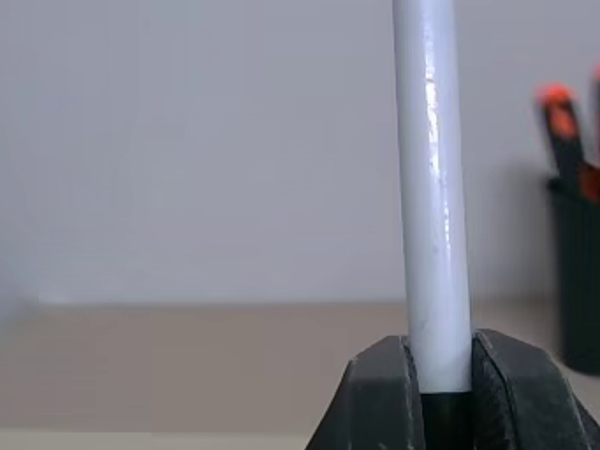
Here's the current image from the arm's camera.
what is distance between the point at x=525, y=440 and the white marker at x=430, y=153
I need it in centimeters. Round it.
5 cm
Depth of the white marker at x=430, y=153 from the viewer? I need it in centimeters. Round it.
10 cm
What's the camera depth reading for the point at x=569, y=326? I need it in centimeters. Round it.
43 cm
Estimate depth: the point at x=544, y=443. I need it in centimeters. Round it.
6 cm
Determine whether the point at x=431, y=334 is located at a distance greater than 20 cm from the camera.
No
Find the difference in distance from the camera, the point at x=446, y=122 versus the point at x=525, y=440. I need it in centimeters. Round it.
4 cm
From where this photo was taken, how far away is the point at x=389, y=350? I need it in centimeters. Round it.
9 cm
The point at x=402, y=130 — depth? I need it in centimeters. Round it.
10 cm
